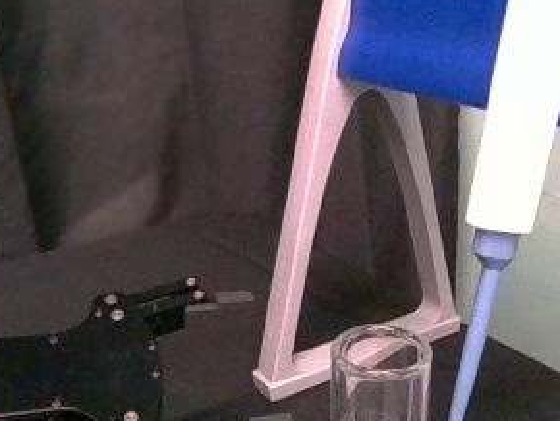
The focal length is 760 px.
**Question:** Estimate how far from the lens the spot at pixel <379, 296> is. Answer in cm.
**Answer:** about 64.5 centimeters

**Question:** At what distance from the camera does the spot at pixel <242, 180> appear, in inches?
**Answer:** about 33.2 inches

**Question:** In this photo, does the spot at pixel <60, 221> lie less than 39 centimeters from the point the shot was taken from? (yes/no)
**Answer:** no

